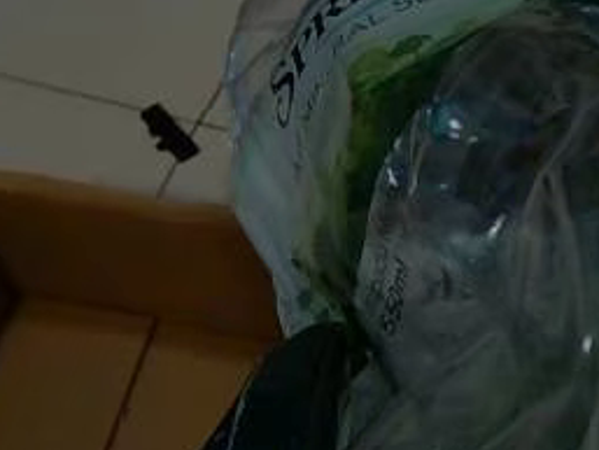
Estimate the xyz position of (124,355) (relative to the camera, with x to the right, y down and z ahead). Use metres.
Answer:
(-0.145, 0.111, 0.831)

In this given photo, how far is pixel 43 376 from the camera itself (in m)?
0.829

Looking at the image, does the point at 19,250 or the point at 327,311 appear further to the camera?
the point at 19,250

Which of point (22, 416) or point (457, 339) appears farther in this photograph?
point (22, 416)

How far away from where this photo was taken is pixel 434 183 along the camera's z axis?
0.265 feet

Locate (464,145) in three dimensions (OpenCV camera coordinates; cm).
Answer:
(1.4, -0.7, 8.1)

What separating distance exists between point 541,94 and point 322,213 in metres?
0.031

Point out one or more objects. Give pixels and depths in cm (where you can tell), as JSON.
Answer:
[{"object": "box", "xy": [3, 383], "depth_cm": 83.1}, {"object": "bottle", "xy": [539, 364]}]

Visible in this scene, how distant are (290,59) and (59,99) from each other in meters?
0.926

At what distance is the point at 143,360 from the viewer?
82.6 centimetres

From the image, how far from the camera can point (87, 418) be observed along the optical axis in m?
0.805

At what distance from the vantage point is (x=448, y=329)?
3.02 inches

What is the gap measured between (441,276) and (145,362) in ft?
2.521

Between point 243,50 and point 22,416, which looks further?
point 22,416

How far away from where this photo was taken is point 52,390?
0.822 meters

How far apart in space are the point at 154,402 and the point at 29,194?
0.659 ft

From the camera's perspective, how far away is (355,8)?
0.341ft

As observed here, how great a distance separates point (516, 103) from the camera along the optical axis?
80mm
